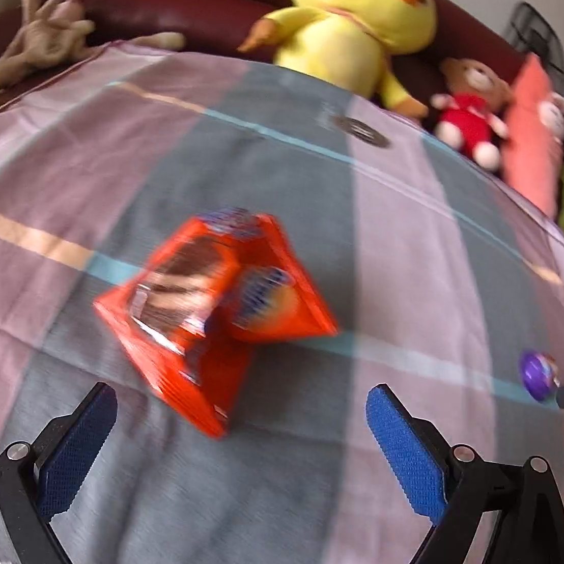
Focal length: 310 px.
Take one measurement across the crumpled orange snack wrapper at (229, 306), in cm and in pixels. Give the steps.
True size ≈ 9.2 cm
Edge pixels: (145, 378), (293, 252)
Apparent size = sqrt((293 - 145)^2 + (378 - 252)^2) = 194 px
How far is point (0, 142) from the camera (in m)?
0.22
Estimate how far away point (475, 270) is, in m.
0.24
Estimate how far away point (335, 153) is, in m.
0.29
